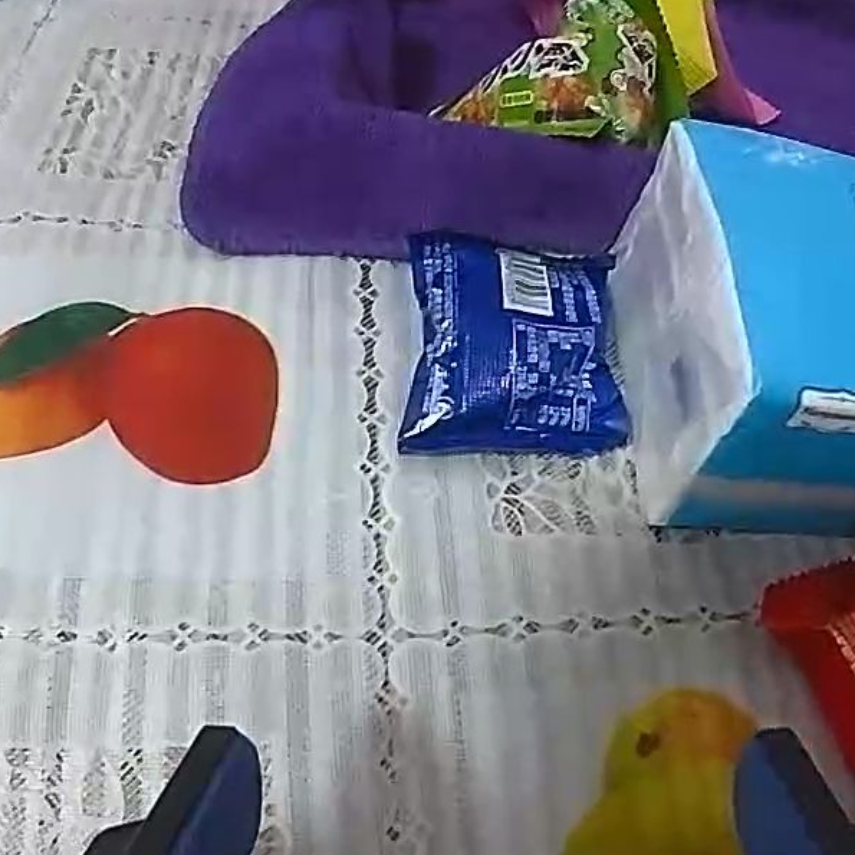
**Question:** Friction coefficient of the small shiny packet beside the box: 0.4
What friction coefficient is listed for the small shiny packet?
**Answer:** The listed friction coefficient is 0.4.

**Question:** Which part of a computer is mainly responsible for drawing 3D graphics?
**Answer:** The graphics card (GPU)

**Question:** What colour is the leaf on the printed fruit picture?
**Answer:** The leaf is green.

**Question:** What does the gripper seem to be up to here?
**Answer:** It seems to be getting ready to pick up or sort items on a table.

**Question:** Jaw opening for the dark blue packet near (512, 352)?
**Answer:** 4.5 centimetres.

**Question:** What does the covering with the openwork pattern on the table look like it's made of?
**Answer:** It looks like it's made of lacy fabric.

